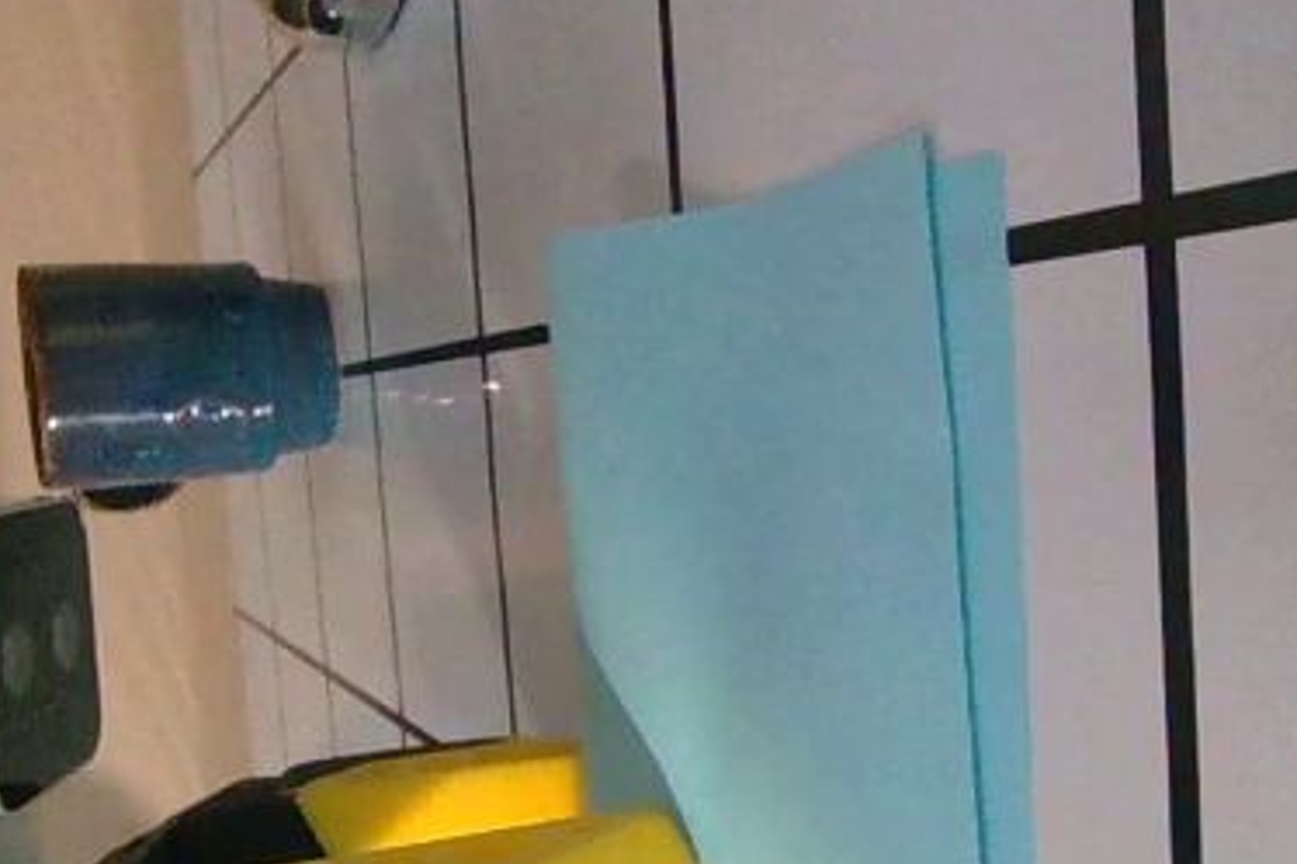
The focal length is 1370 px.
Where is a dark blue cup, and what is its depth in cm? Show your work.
Pixel: (168, 369)
Edge pixels: (178, 265), (178, 480)
Span in pixels = 480 - 265 = 215 px
Physical span ≈ 6.2 cm
Depth = focal length * physical span / span in pixels = 1370 * 6.2 / 215 = 39.5 cm
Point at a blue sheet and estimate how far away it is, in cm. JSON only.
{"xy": [785, 362], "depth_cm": 18.4}
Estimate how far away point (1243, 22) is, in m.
0.115
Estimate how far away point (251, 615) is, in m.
0.599
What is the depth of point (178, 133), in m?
0.686
